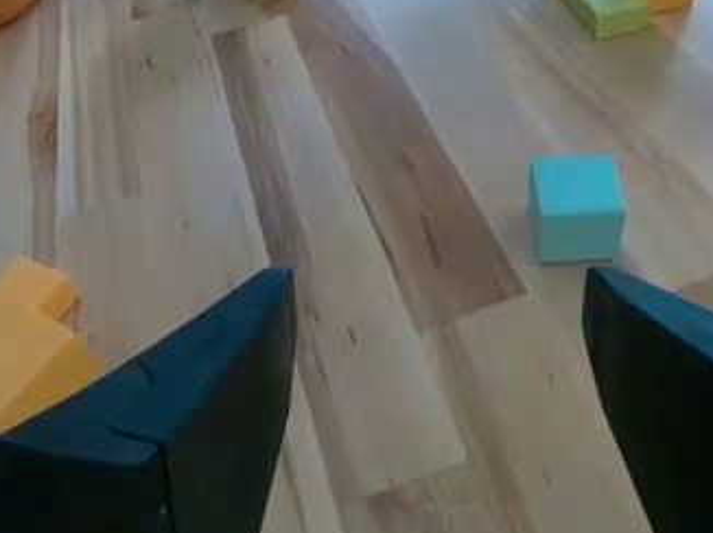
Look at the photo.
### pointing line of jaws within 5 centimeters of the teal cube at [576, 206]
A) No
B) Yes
A

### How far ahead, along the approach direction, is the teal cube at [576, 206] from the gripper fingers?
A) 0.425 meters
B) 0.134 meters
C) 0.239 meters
B

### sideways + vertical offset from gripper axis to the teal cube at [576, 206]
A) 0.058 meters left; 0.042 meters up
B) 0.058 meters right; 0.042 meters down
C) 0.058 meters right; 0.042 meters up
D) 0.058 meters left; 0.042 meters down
B

